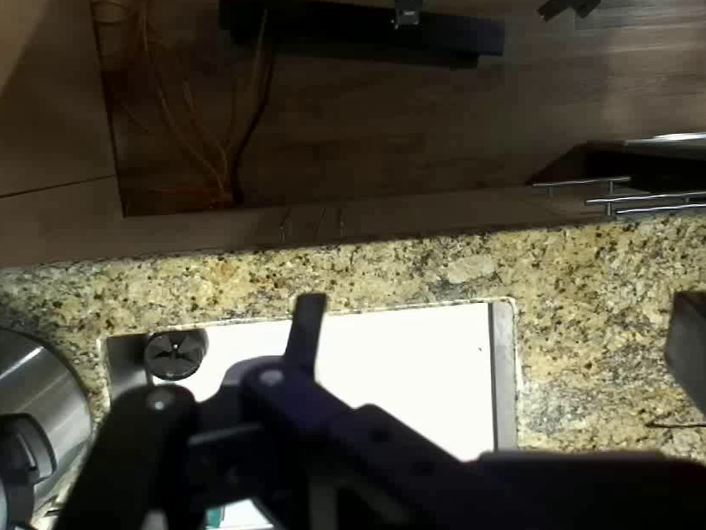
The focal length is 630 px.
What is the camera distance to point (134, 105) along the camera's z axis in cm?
160.8

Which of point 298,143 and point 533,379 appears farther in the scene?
point 298,143

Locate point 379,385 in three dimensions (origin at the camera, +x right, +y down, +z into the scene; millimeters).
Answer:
(42, 189, 989)

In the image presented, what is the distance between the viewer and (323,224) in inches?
39.71

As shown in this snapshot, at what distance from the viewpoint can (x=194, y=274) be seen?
78.2 cm

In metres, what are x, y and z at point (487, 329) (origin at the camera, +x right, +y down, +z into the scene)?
(0.208, 0.100, 0.964)

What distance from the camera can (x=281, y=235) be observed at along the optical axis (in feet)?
2.965

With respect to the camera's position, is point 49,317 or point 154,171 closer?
point 49,317

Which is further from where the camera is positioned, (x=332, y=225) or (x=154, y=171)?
(x=154, y=171)

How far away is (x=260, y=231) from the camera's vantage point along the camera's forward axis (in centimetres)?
96.6

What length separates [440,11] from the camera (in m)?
1.553

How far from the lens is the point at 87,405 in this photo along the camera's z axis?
795mm

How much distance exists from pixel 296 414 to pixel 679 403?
2.826 feet

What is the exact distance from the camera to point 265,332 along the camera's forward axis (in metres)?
0.971

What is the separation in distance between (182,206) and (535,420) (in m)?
1.135

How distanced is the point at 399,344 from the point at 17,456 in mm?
534

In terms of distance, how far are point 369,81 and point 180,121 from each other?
1.612 ft

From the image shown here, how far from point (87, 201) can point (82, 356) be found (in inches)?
26.01

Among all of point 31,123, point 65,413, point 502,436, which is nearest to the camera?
point 65,413

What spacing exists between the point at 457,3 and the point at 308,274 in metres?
1.059

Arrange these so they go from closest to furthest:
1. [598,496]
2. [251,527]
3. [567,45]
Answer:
[598,496]
[251,527]
[567,45]

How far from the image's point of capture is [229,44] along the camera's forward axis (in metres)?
1.577

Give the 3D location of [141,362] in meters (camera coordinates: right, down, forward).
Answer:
(-0.307, 0.142, 0.936)
